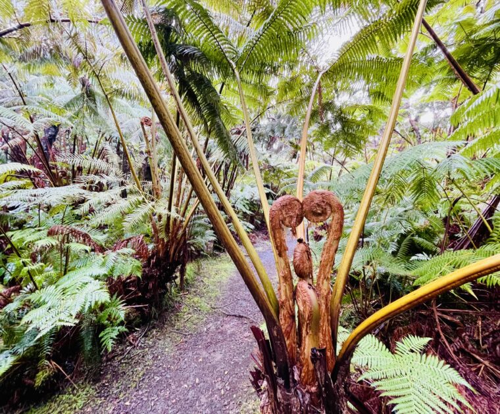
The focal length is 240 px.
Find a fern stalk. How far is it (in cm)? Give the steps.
Location: (303, 153)
Edges: (297, 236), (320, 71)
Size in pixels = sqrt((320 - 297)^2 + (236 - 71)^2) = 167 px
Real size ≈ 52.0 cm
Distance = focal length * real size / size in pixels = 240 * 52.0 / 167 = 74.7 cm
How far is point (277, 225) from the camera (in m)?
0.541
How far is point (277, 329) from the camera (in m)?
0.494
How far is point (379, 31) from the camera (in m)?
0.775
